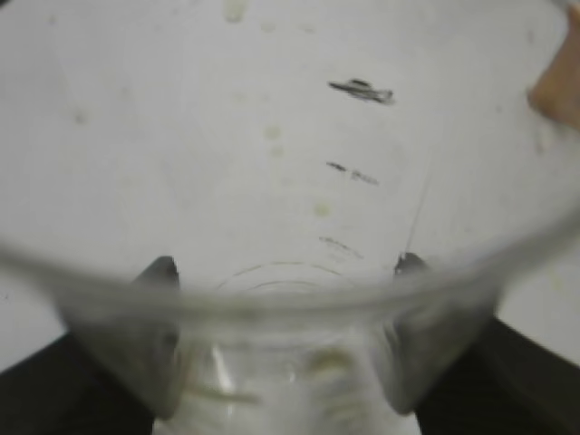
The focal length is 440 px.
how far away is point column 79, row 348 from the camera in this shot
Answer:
Roughly 7.7 centimeters.
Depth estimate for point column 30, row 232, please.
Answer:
Approximately 15.6 centimeters.
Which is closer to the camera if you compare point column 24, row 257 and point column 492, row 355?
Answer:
point column 492, row 355
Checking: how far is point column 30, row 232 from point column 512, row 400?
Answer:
About 15.5 centimeters apart.
